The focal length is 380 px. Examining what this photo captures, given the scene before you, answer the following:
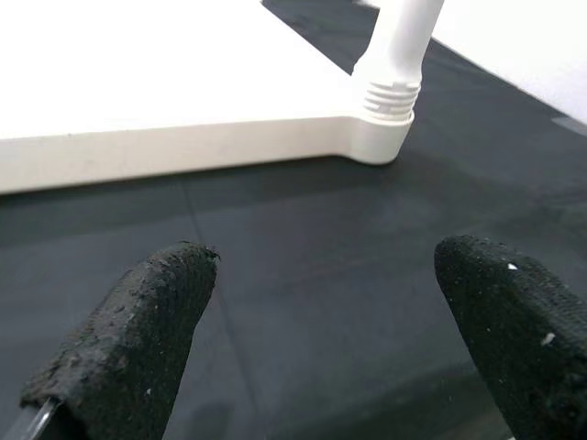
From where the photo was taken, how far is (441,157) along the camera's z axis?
1.094ft

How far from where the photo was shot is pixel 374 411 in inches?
6.50

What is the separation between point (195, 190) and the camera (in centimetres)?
25.1

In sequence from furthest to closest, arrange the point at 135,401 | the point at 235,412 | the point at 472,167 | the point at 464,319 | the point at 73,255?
the point at 472,167 → the point at 73,255 → the point at 235,412 → the point at 464,319 → the point at 135,401

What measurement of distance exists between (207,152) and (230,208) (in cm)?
4.3

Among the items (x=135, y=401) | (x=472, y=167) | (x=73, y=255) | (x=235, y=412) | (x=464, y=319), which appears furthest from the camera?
(x=472, y=167)

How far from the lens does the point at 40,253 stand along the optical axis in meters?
0.20

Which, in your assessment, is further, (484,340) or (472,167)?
(472,167)

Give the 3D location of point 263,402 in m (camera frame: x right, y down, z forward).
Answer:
(-0.014, 0.077, 0.159)

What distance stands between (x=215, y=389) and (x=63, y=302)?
3.33 inches

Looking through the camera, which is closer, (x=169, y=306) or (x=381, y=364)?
(x=169, y=306)

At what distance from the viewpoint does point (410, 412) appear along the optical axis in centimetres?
16.8

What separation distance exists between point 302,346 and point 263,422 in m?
0.04

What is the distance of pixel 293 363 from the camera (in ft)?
0.57

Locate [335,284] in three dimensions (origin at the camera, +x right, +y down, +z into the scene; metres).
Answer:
(0.022, 0.036, 0.211)

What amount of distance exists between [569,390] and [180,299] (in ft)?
0.23

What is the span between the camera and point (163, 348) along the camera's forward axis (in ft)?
0.23

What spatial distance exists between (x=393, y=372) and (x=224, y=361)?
79 millimetres

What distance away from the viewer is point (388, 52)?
0.831ft

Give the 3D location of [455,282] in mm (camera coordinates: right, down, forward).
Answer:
(39, 15, 93)

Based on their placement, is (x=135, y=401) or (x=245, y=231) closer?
(x=135, y=401)

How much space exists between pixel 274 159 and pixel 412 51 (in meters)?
0.12

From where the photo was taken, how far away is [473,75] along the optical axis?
51.8 centimetres
